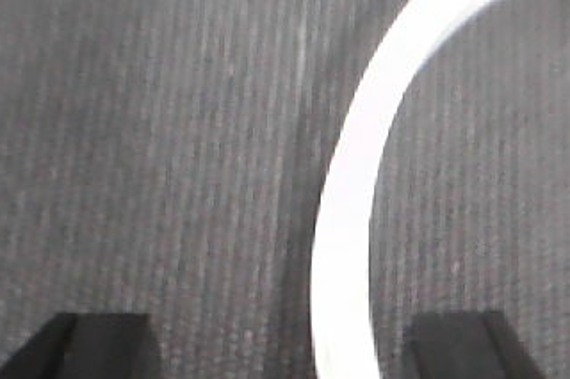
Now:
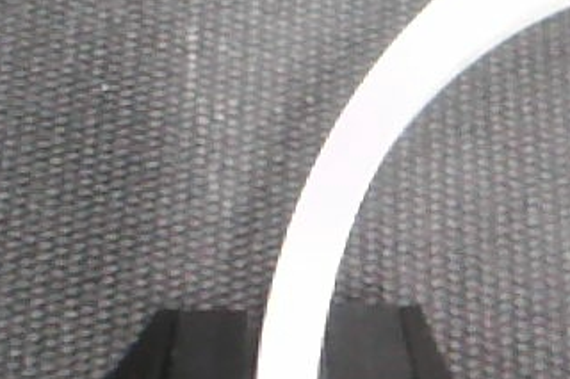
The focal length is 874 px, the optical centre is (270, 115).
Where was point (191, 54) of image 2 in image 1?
[301, 50]
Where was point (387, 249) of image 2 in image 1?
[454, 212]
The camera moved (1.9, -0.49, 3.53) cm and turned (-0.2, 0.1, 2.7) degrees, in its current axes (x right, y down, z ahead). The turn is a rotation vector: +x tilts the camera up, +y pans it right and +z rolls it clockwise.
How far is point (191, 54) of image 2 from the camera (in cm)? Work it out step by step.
Match in image 1: (301, 50)
Lens distortion: small
Without the rotation = (301, 50) rotated by (0.2, -0.1, -2.7) degrees = (296, 46)
Parallax in x = 296 - 191 = 105 px
Pixels from centre = 296 - 270 = 26 px
Depth = (focal length * move right - pixels from centre * move ahead) / parallax = (874 * 1.9 - 26 * 3.53) / 105 = (1660.6 - 91.78) / 105 = 1568.82 / 105 = 14.9 cm
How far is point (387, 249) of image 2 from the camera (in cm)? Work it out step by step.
Match in image 1: (454, 212)
Lens distortion: small
Without the rotation = (454, 212) rotated by (0.2, -0.1, -2.7) degrees = (457, 200)
Parallax in x = 457 - 387 = 70 px
Pixels from centre = 457 - 270 = 187 px
Depth = (focal length * move right - pixels from centre * move ahead) / parallax = (874 * 1.9 - 187 * 3.53) / 70 = (1660.6 - 660.11) / 70 = 1000.49 / 70 = 14.3 cm
